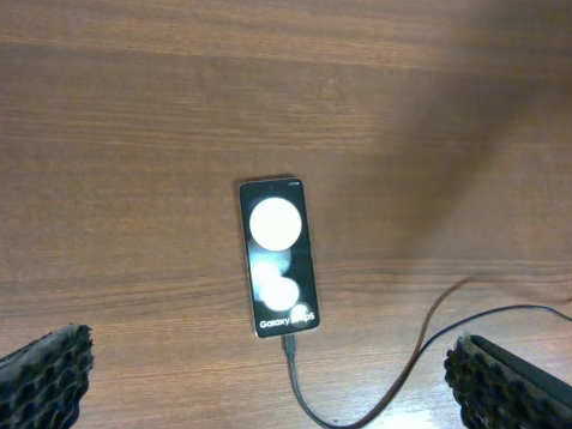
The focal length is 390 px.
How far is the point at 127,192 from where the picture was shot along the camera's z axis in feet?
1.28

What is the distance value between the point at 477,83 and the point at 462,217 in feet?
0.58

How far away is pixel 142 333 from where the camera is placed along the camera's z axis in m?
0.38

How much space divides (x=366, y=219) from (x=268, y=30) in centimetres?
24.4

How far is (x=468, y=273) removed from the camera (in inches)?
18.80

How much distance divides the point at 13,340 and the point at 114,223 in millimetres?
141

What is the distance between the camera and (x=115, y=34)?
1.319 feet

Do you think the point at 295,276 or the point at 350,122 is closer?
the point at 295,276

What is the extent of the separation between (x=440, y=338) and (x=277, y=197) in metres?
0.26

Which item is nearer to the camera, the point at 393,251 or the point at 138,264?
the point at 138,264

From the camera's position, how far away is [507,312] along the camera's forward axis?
1.599 feet

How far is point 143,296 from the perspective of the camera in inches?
15.20

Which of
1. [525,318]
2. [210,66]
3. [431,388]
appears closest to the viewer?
[210,66]

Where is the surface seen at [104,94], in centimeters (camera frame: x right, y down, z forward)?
(-18.6, -12.4, 39.4)

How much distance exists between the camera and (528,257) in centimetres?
50.1

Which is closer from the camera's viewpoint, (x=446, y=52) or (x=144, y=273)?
(x=144, y=273)

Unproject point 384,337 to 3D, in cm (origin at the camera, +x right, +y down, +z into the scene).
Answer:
(11.2, 14.0, 44.5)

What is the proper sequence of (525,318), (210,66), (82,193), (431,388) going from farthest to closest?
1. (525,318)
2. (431,388)
3. (210,66)
4. (82,193)

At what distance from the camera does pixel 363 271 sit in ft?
1.46

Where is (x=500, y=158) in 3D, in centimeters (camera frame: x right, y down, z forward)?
(27.6, -7.2, 50.4)

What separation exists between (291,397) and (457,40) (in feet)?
1.58

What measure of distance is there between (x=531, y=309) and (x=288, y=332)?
0.32 meters

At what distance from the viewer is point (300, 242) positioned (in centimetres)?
42.5
